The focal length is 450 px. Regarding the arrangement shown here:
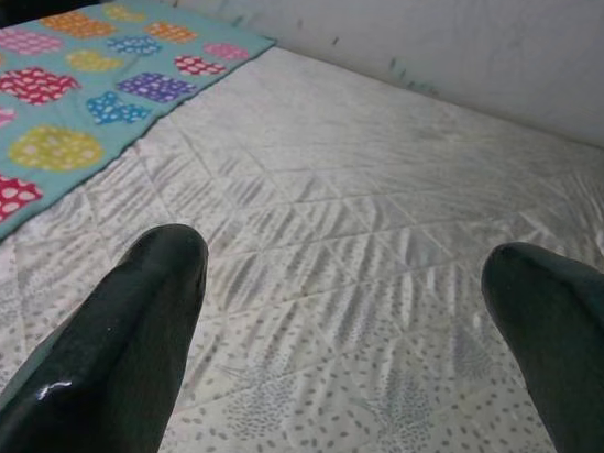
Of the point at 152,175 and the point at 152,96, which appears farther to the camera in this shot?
the point at 152,96

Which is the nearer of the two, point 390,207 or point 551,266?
point 551,266

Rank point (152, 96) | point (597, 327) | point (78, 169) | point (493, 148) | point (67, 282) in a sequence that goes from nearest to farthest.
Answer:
point (597, 327), point (67, 282), point (78, 169), point (152, 96), point (493, 148)

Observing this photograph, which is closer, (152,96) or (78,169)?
(78,169)

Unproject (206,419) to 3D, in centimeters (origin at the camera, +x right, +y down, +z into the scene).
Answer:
(-9.2, 18.7, 43.5)

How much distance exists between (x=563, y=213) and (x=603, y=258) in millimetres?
140

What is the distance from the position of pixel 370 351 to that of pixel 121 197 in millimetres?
426

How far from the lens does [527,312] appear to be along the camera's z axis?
8.5cm

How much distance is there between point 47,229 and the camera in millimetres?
600

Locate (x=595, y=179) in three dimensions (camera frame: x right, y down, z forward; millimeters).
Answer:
(745, -119, 1097)

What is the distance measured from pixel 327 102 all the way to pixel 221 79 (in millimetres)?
265

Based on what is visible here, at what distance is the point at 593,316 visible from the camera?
67 mm

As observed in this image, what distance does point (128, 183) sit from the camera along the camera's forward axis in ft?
2.33

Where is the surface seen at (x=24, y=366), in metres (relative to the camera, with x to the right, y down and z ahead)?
(-0.038, 0.019, 0.063)

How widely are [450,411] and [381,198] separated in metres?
0.42

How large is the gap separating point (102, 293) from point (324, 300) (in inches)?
20.63

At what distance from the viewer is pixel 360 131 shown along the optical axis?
3.378 ft

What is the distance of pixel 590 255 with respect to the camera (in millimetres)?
820

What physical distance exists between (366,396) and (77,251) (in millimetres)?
398

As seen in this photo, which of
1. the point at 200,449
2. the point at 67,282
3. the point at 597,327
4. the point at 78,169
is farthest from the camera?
the point at 78,169

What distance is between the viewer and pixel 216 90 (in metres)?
1.05

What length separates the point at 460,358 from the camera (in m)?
0.55

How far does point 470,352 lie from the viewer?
0.57 metres
